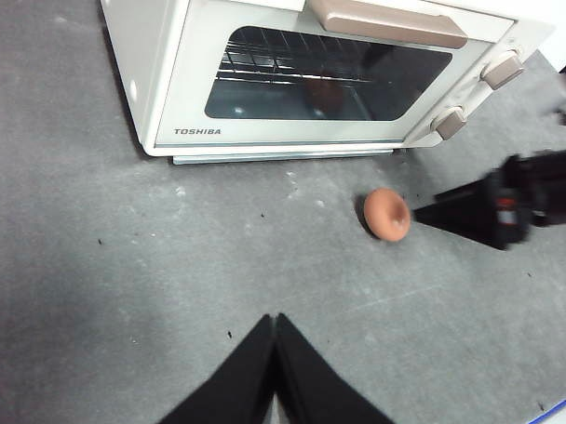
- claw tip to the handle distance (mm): 230
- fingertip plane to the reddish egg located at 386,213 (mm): 313
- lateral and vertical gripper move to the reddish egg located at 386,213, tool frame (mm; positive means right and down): 116, 74
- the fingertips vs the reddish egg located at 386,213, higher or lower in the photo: lower
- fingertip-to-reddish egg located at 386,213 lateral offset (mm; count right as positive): 116
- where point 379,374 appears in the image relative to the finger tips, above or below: below
